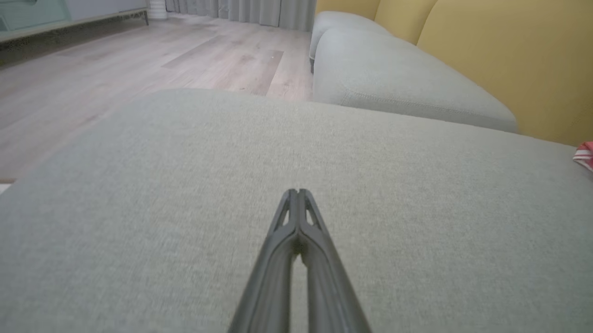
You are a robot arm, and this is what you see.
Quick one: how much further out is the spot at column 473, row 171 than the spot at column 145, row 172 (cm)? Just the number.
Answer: 5.4
